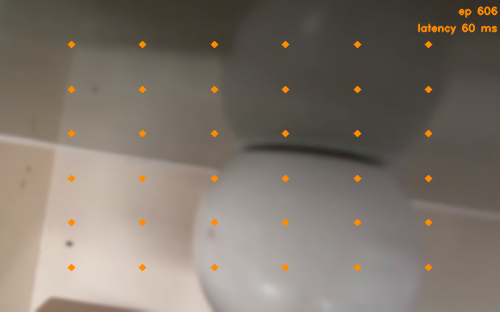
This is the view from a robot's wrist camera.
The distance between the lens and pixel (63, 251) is 21.2 centimeters.
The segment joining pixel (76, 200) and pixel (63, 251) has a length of 3.5 centimeters.
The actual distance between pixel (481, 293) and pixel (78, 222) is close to 23.6 centimeters.
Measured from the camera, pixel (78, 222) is 21.6 centimeters away.
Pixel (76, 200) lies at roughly 21.8 centimeters from the camera.
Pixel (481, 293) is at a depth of 22.4 centimeters.
